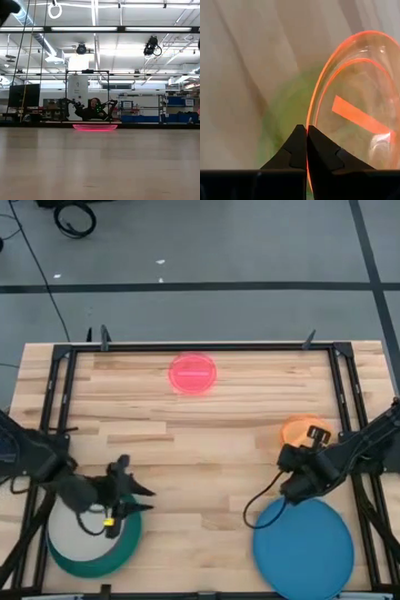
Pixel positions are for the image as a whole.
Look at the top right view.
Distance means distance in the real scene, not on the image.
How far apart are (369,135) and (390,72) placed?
0.09m

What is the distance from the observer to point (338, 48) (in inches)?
8.00

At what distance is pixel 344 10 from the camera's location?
208mm

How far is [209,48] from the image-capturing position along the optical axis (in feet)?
0.48

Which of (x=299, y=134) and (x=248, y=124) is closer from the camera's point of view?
(x=299, y=134)

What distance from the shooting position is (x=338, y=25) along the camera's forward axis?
0.669 feet

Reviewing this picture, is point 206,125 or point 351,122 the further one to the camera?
point 351,122

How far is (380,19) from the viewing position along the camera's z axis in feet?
0.78

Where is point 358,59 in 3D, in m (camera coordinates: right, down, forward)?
(0.069, -0.048, 0.217)

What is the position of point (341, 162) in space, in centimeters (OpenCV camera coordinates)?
(1.4, 2.2, 6.3)

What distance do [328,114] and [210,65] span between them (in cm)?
12.4

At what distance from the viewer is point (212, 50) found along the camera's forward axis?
0.483 ft

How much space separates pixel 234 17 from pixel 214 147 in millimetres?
114

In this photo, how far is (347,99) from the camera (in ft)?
0.68

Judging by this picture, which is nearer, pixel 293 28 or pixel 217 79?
pixel 217 79

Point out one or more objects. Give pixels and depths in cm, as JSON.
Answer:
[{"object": "small green plate", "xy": [280, 127], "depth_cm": 17.7}, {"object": "small translucent orange plate", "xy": [365, 105], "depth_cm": 22.0}]

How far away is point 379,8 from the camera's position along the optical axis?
0.24 metres
